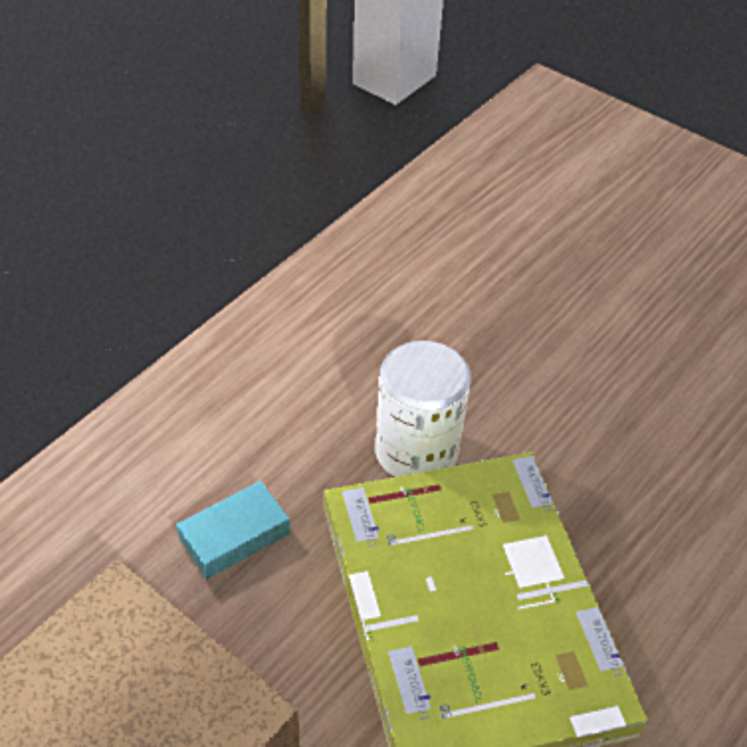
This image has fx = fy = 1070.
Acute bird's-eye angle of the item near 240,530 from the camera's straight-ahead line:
53°
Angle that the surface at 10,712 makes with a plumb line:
90°
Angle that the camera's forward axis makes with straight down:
41°
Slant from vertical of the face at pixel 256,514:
90°
